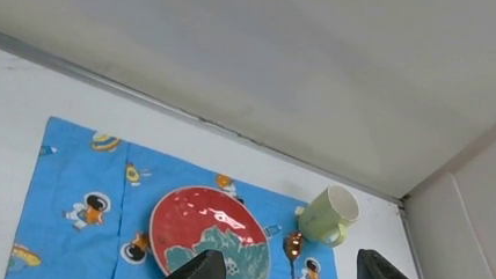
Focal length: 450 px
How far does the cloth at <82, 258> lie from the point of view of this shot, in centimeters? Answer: 60.3 centimeters.
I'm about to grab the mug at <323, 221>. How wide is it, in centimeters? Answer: 11.9 centimeters.
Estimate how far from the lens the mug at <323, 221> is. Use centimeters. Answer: 85.2 centimeters.
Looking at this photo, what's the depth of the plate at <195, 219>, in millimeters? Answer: 749 millimeters.
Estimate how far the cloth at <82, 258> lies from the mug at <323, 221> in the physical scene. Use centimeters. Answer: 41.8 centimeters.
